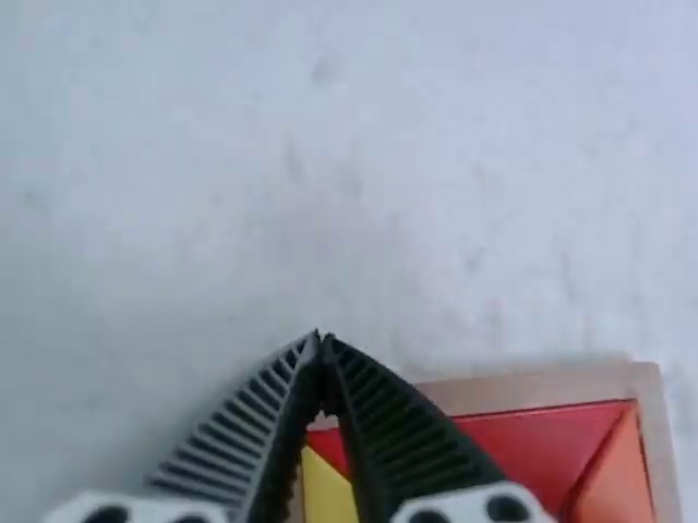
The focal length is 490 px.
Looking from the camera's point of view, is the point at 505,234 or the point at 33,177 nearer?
the point at 33,177

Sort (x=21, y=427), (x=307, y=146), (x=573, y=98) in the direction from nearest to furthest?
(x=21, y=427), (x=307, y=146), (x=573, y=98)

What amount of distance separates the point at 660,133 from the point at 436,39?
0.085 meters

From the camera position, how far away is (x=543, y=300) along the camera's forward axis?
0.501 ft

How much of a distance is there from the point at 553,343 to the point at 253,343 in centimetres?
9.0

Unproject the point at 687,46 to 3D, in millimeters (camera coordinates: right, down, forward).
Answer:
(126, -80, 182)

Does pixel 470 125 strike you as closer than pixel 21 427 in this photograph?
No

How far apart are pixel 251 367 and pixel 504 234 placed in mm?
86

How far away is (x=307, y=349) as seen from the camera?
117 millimetres

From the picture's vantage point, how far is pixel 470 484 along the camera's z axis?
3.16 inches

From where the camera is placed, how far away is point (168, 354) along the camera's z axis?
0.128m

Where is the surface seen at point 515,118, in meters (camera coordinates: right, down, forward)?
(0.054, -0.047, 0.161)

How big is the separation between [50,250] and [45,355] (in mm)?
27

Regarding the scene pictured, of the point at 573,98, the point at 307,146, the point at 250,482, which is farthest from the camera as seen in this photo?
the point at 573,98

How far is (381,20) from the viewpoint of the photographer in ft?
0.514

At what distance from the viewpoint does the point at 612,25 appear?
0.176 metres

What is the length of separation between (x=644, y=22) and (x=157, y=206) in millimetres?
181

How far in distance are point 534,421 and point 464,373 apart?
2.4 cm

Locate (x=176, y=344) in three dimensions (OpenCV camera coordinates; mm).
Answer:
(-45, 21, 129)

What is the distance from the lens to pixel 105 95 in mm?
135

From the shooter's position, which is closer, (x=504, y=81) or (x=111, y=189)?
(x=111, y=189)

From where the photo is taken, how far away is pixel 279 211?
0.140 meters

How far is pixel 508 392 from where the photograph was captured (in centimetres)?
14.5
